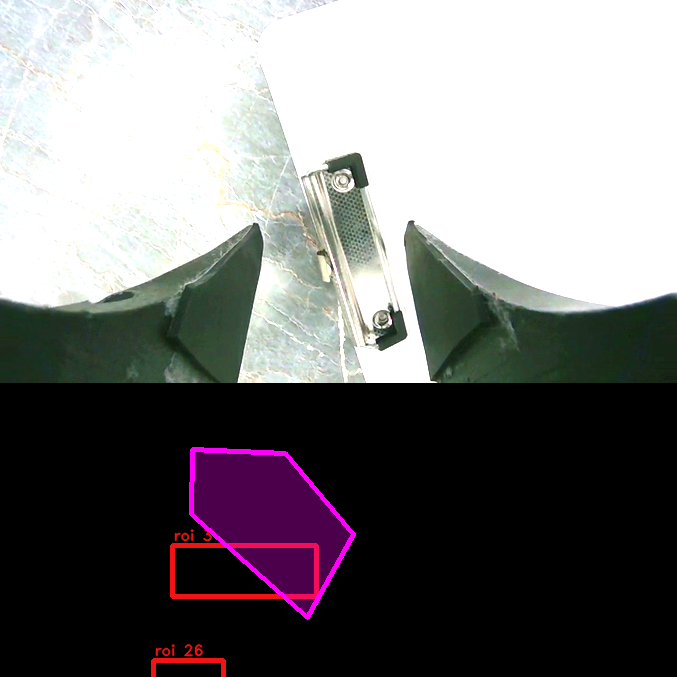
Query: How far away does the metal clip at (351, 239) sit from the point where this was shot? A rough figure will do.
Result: 161 mm
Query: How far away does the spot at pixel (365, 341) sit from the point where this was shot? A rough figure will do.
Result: 174 mm
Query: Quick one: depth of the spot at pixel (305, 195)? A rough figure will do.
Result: 157 mm
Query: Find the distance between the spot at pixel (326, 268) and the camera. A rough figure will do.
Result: 161 mm
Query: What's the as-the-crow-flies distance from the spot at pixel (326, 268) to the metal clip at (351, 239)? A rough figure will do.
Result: 18 mm
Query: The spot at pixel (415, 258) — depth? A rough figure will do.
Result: 130 mm
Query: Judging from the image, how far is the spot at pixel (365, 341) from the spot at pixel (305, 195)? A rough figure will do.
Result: 81 mm
